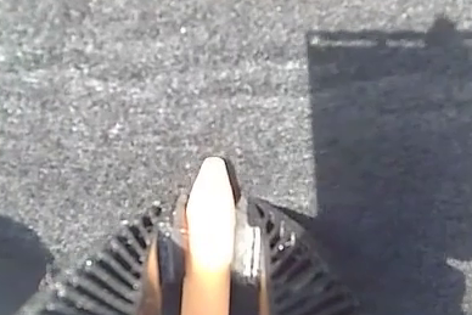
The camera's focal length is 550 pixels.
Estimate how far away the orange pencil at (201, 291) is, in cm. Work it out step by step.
True size: about 1.0 cm
Endpoints: (183, 291), (230, 293)
Size in pixels = sqrt((230 - 183)^2 + (293 - 291)^2) = 47 px
Depth = focal length * true size / size in pixels = 550 * 1.0 / 47 = 11.7 cm
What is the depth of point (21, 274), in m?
0.131
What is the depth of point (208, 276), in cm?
12.0
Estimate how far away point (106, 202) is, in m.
0.119
